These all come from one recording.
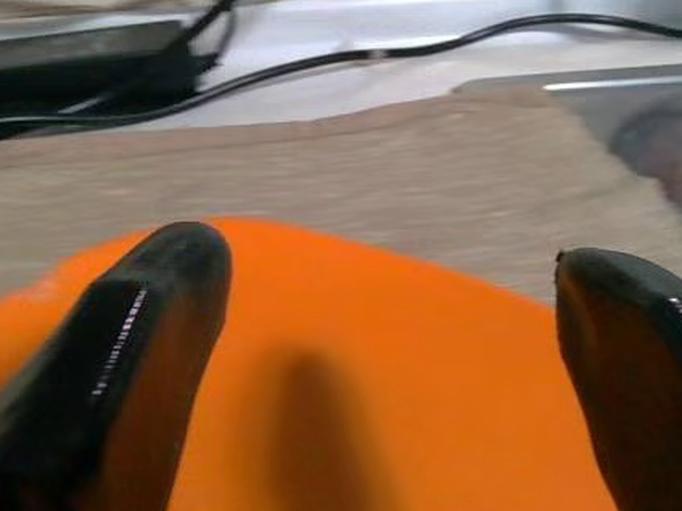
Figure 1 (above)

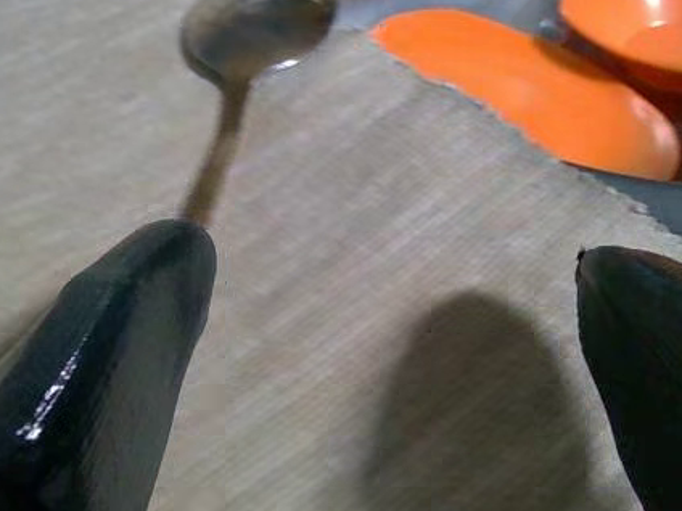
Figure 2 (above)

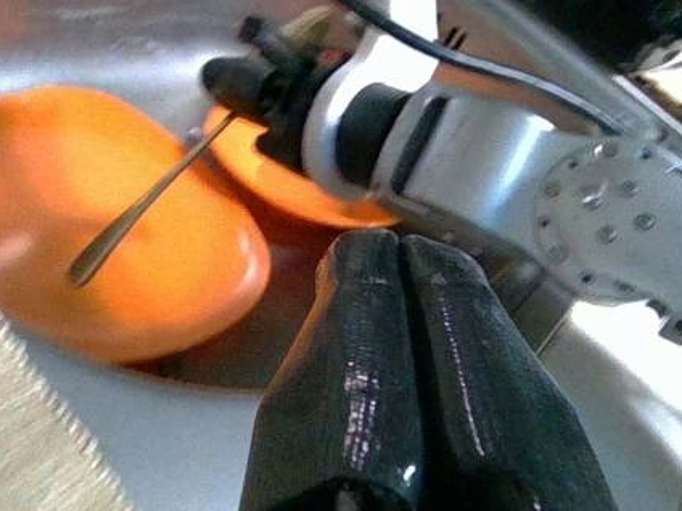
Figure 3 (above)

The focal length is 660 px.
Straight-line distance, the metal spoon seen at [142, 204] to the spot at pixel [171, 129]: 9.9 cm.
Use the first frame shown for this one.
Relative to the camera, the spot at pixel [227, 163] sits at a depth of 28.9 cm.
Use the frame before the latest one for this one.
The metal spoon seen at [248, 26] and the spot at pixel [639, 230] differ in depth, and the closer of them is the spot at pixel [639, 230].
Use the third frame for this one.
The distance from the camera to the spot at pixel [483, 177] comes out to 23.4 cm.
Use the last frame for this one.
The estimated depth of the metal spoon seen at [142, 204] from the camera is 43.3 cm.
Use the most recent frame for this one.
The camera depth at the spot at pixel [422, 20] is 28.4 cm.
